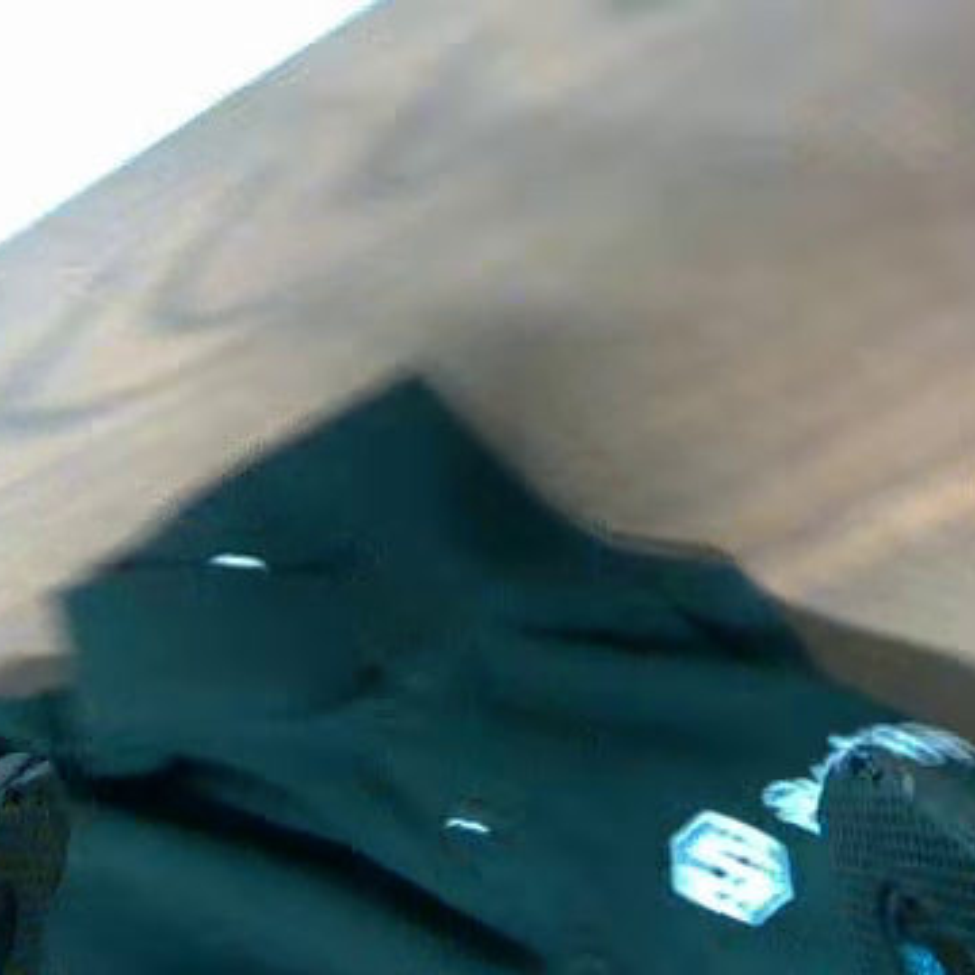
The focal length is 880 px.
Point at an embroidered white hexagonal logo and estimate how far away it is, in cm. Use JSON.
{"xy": [729, 870], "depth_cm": 21.5}
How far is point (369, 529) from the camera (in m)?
0.314
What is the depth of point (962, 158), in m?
0.312
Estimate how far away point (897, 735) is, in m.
0.215
